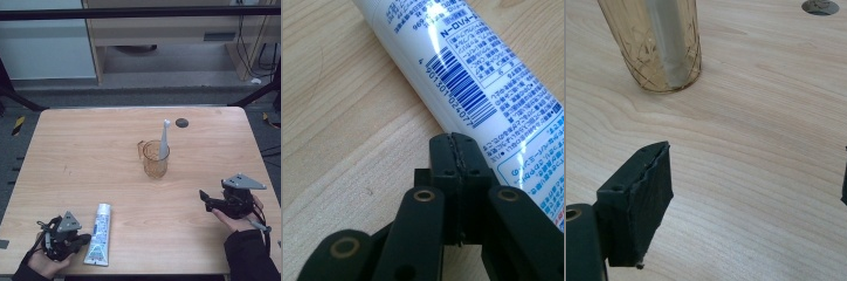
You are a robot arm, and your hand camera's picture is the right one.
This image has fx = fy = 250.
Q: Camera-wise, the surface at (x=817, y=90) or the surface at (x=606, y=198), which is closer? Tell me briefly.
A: The surface at (x=606, y=198), I think.
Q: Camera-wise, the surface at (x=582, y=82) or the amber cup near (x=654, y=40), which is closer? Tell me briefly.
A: The amber cup near (x=654, y=40), I think.
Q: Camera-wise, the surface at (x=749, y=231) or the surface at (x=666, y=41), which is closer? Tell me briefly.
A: The surface at (x=749, y=231), I think.
